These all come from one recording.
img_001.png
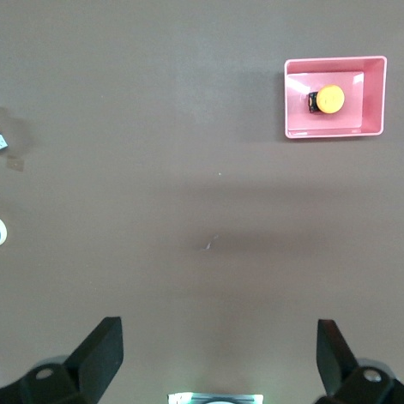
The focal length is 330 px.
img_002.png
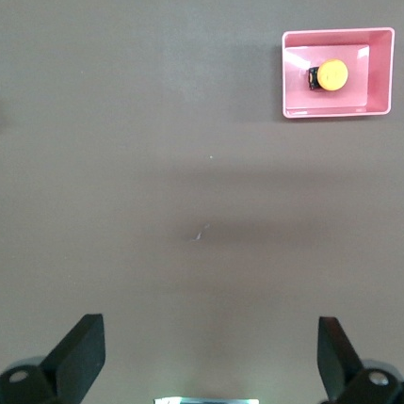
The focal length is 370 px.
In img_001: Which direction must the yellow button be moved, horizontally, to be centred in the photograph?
left

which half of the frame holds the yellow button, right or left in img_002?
right

